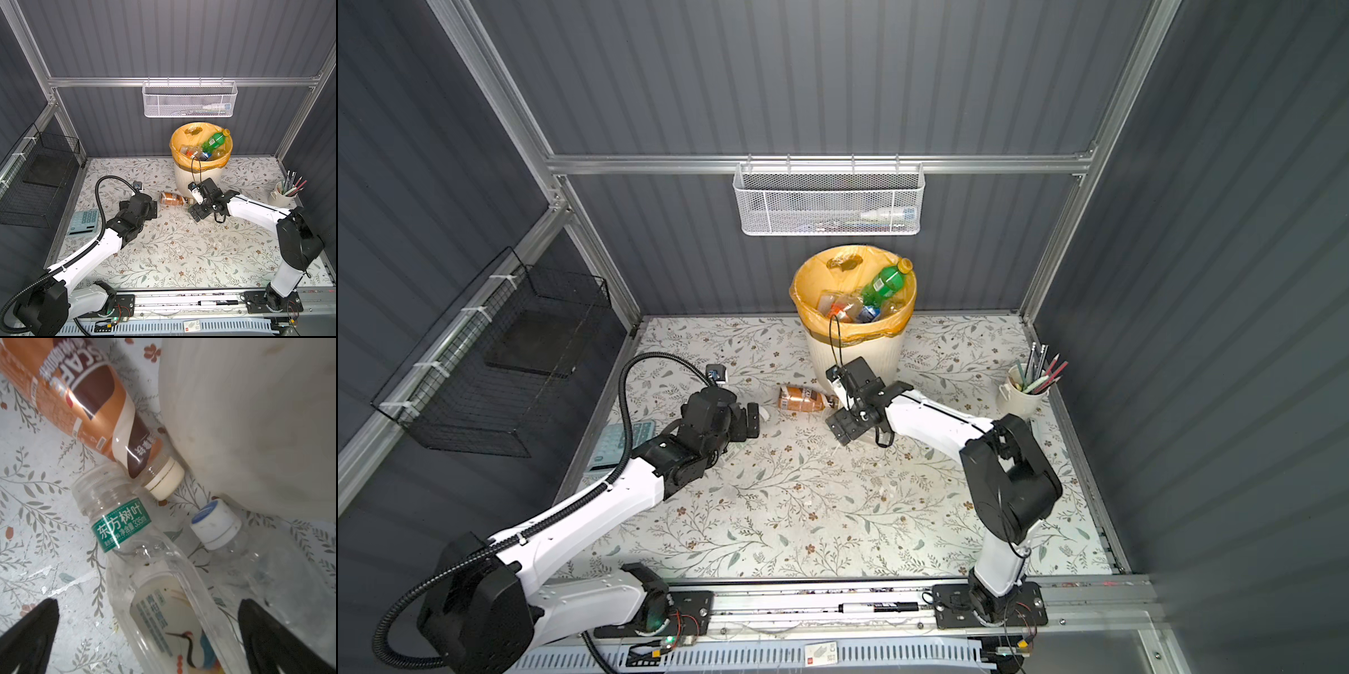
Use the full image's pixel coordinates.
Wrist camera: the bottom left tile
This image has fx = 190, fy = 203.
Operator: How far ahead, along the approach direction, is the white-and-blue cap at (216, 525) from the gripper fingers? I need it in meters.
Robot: 0.042 meters.
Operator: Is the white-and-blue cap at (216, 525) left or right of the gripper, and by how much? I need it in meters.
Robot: Right by 0.046 meters.
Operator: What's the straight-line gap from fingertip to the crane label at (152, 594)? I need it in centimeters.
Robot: 1.1 centimeters.
